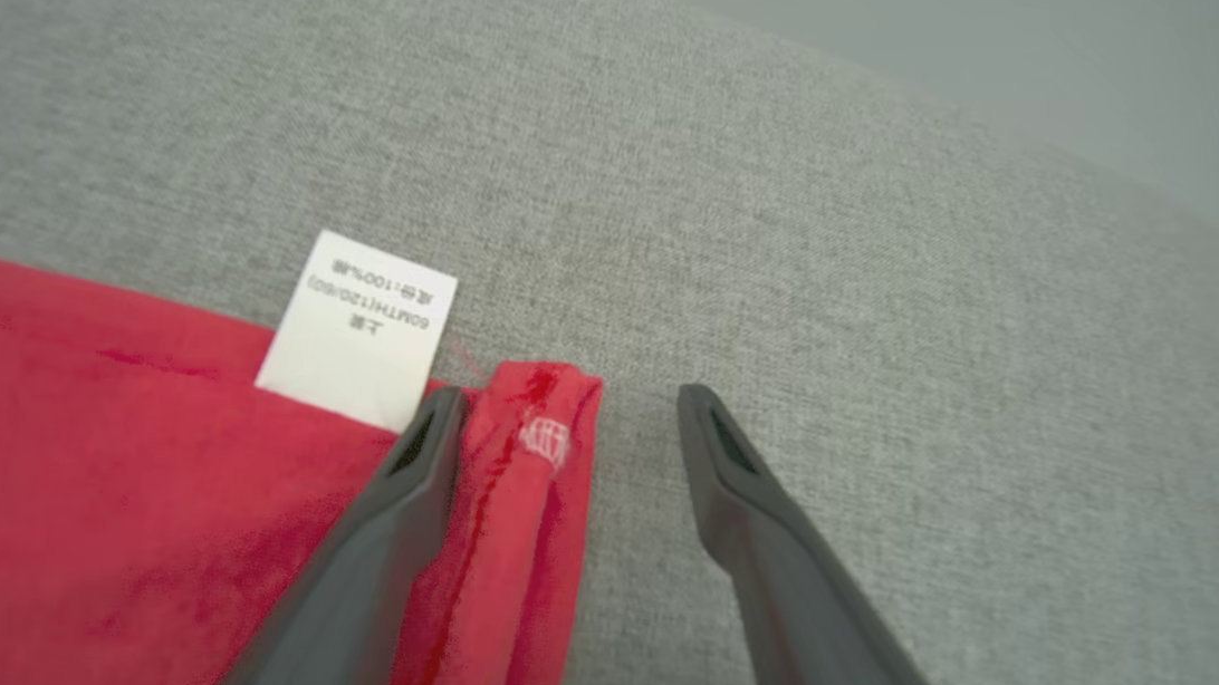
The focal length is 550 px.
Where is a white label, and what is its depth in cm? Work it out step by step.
Pixel: (367, 310)
Endpoints: (288, 306), (431, 360)
Apparent size = sqrt((431 - 288)**2 + (360 - 306)**2) = 153 px
Physical size ~ 2.6 cm
Distance from the camera = focal length * physical size / apparent size = 550 * 2.6 / 153 = 9.3 cm
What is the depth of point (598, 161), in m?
0.125
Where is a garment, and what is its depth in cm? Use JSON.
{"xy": [89, 494], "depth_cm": 7.5}
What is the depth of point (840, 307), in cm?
12.6
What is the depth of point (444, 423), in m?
0.084
